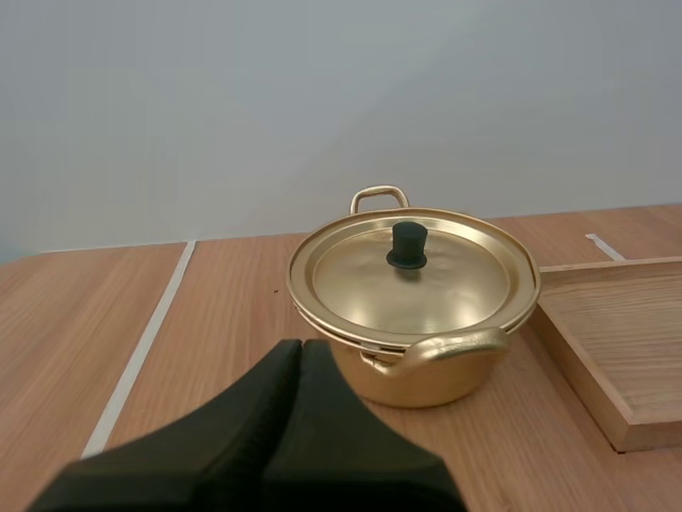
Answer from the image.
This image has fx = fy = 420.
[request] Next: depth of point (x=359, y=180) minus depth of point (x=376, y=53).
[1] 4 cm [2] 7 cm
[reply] 2
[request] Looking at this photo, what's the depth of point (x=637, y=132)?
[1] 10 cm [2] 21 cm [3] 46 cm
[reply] 3
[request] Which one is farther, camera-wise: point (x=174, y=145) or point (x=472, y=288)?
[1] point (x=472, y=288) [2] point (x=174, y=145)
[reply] 2
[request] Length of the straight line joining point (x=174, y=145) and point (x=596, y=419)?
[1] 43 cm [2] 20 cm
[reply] 1
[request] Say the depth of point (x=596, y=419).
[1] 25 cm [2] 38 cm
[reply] 1
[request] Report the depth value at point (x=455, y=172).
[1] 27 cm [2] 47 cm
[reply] 2
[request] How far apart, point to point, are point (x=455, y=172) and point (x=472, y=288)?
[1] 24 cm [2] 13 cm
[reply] 1
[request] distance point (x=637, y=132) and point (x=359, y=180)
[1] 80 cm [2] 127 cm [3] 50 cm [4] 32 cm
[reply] 4
